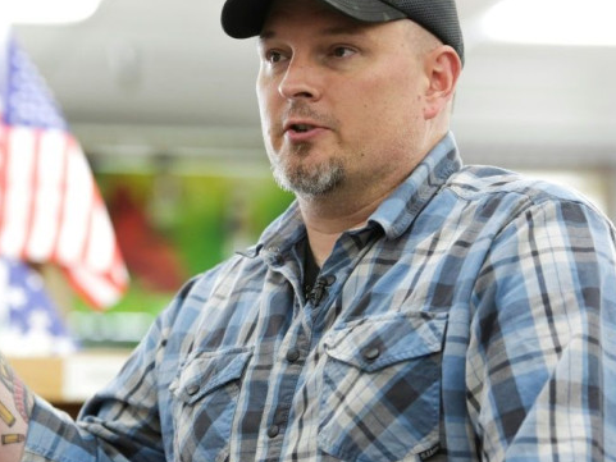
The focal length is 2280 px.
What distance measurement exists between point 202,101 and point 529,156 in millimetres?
3900

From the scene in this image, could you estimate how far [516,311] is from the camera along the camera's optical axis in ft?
6.90

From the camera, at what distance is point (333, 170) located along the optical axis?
2.53 metres

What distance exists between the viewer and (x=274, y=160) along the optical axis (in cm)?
263

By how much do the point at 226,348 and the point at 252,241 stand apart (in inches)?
591

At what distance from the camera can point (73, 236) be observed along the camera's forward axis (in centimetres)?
610

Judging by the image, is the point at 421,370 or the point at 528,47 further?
the point at 528,47

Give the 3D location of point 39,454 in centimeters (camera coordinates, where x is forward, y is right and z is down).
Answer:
(270, -32, 27)

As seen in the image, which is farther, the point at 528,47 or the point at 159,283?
the point at 159,283

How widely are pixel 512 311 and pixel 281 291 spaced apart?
56cm

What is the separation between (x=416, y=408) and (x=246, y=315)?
19.5 inches

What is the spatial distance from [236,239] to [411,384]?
600 inches

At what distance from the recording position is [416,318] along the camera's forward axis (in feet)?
7.40

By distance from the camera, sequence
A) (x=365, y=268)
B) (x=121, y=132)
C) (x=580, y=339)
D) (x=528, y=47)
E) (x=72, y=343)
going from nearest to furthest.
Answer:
1. (x=580, y=339)
2. (x=365, y=268)
3. (x=72, y=343)
4. (x=528, y=47)
5. (x=121, y=132)

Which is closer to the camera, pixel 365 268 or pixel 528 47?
pixel 365 268

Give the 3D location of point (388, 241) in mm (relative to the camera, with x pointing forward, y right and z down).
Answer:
(2461, 87, 11)

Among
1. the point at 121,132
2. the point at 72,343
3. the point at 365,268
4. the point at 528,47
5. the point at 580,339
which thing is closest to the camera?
the point at 580,339

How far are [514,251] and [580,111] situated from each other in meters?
13.5

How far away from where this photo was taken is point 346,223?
264 cm

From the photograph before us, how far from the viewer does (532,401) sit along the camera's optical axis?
2009mm

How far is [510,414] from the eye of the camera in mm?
2026

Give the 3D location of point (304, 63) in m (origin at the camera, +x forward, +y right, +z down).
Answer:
(2.57, 0.00, -0.19)

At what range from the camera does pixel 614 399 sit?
200cm
